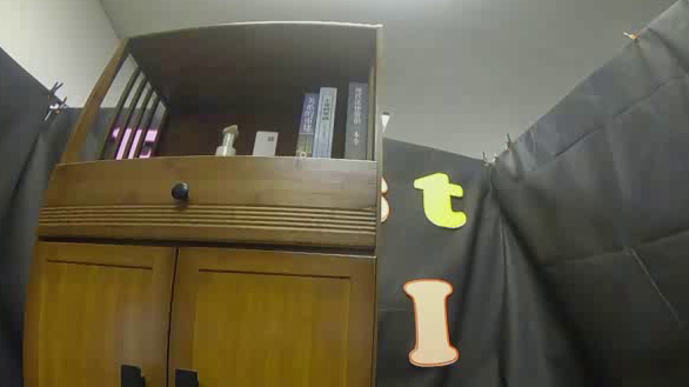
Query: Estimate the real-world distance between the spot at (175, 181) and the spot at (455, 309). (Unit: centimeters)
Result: about 105.5 centimeters
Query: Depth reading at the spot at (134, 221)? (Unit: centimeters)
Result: about 48.0 centimeters
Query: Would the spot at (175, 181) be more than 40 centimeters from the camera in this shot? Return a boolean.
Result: true
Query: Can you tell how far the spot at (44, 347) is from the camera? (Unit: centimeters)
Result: about 37.9 centimeters
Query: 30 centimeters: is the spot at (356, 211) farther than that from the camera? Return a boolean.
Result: true
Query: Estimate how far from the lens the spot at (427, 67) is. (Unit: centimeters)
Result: about 209.4 centimeters
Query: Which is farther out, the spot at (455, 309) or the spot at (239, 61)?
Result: the spot at (455, 309)
